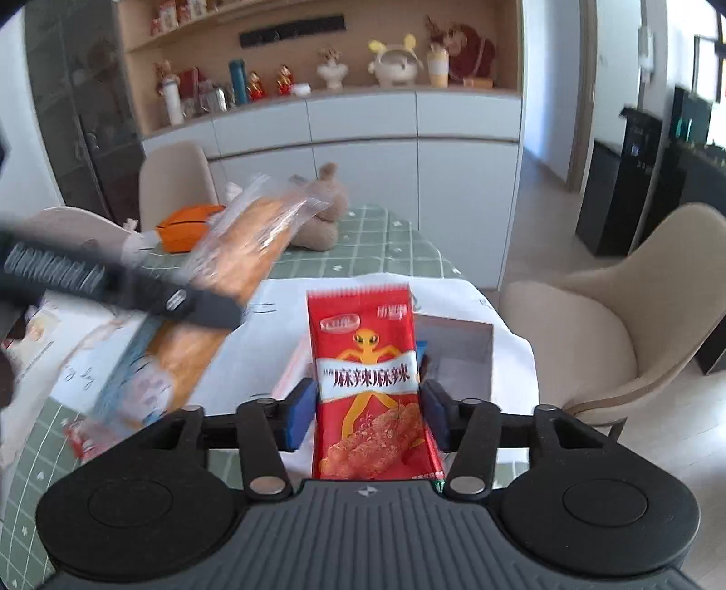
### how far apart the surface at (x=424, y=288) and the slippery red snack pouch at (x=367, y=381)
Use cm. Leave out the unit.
37.1

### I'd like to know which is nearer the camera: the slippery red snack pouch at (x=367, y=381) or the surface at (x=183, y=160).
slippery red snack pouch at (x=367, y=381)

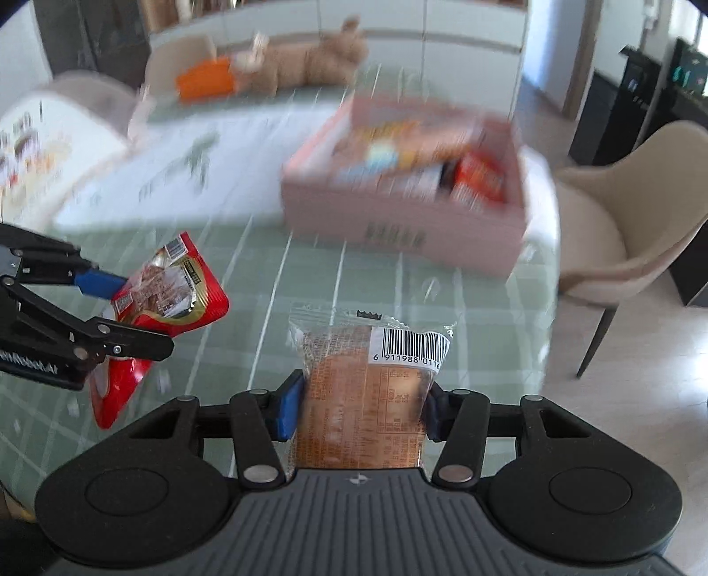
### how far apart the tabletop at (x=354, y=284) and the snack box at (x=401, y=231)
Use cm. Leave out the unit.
5.5

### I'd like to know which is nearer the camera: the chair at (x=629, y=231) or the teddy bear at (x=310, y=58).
teddy bear

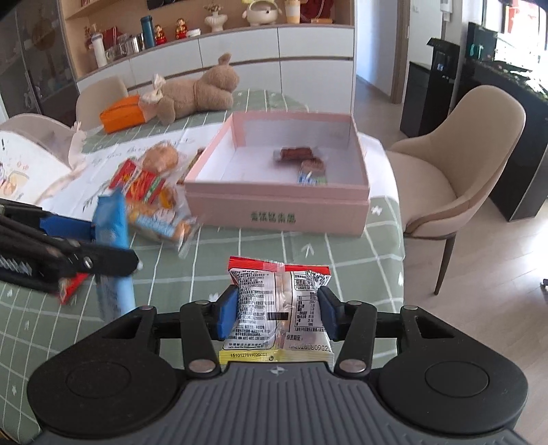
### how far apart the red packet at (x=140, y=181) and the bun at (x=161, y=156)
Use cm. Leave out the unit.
5.4

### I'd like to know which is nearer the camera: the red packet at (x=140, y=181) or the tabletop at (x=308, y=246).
tabletop

